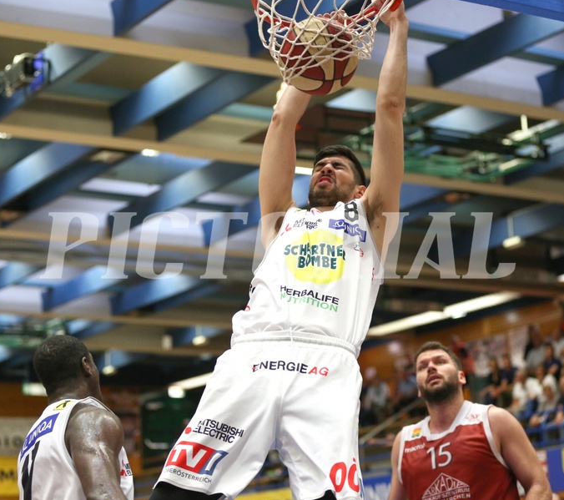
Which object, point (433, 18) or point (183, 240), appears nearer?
point (433, 18)

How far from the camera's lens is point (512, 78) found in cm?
1190

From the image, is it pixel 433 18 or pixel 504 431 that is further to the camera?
pixel 433 18

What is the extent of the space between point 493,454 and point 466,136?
781cm

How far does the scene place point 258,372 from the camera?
4266mm

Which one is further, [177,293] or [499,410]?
[177,293]

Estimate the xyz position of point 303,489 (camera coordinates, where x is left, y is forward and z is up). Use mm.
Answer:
(-88, 4071, -993)

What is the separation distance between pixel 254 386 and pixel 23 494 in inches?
44.9

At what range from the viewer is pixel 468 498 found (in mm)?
6023

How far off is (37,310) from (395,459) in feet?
49.8

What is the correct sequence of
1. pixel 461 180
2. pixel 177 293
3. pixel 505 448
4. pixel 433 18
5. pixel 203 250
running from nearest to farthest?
pixel 505 448
pixel 433 18
pixel 461 180
pixel 203 250
pixel 177 293

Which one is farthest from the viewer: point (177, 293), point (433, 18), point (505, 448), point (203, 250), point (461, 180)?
point (177, 293)

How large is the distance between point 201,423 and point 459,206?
13.3 m

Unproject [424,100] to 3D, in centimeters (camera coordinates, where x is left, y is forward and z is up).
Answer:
(-175, 1208, 184)

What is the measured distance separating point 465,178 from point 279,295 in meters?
10.0

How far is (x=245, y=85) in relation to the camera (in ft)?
38.7

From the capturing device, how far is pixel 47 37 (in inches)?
385

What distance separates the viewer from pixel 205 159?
13958mm

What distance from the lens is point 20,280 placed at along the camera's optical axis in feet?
60.3

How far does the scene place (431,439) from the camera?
21.1 ft

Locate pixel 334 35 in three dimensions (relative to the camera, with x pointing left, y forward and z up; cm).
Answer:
(-26, 485, 106)

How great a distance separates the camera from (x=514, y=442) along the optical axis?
602 centimetres

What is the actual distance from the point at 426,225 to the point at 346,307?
45.9 feet
